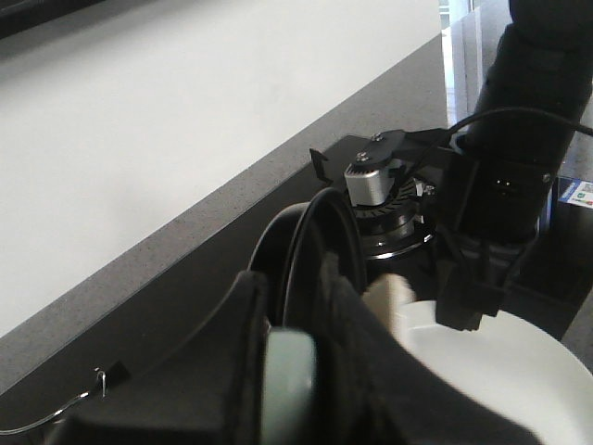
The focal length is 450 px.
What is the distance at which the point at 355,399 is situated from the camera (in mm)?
75

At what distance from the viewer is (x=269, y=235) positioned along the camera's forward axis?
6.63 inches

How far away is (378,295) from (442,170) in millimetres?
109

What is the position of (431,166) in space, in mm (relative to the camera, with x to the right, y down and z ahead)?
(87, -23, 294)

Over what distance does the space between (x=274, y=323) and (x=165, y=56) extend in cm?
55.8

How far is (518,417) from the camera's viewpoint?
1.064 ft

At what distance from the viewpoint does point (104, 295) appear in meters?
0.58

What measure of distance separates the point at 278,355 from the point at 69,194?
1.833 ft

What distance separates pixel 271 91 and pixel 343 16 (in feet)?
0.69

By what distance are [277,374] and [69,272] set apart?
0.59 metres

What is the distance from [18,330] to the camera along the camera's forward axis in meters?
0.56

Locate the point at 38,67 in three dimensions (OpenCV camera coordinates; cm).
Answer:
(-28.8, -15.0, 51.0)

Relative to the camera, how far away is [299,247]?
0.510 feet

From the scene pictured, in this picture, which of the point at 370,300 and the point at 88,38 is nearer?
the point at 370,300

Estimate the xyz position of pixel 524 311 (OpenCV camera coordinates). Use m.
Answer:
(0.201, 0.097, 0.406)

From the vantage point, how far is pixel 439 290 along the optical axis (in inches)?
13.28

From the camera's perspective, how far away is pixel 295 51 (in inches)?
30.47

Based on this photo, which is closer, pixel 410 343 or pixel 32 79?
pixel 410 343

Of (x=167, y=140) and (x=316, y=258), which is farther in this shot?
(x=167, y=140)

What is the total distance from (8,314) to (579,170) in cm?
71.5

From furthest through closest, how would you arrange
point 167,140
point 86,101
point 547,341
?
point 167,140 > point 86,101 > point 547,341

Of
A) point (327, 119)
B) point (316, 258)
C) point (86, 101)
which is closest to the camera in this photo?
point (316, 258)

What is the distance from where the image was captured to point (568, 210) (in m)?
0.49
